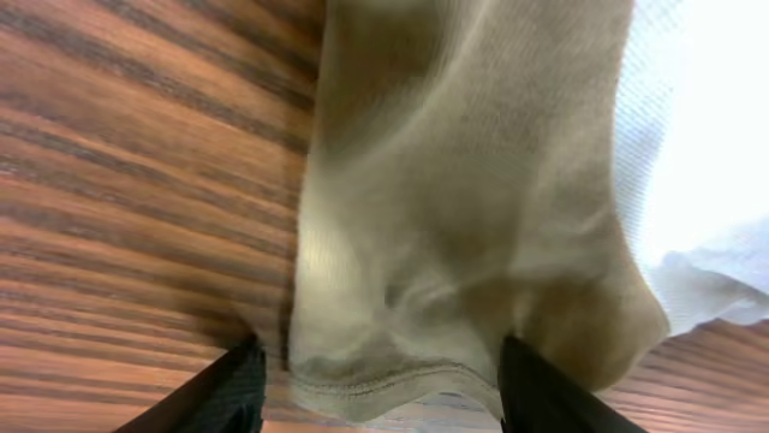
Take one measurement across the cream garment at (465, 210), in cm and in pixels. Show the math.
Real size ≈ 6.5 cm
Endpoints: (300, 210), (614, 210)
Size in pixels = 614 − 300 = 314 px
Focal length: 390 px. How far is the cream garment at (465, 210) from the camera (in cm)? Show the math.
Depth = focal length × real size / size in pixels = 390 × 6.5 / 314 = 8.1 cm
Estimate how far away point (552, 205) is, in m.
0.08
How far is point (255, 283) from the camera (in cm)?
8.2
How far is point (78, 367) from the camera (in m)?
0.09
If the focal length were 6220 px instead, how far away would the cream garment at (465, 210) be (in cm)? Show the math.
Depth = focal length × real size / size in pixels = 6220 × 6.5 / 314 = 128.8 cm
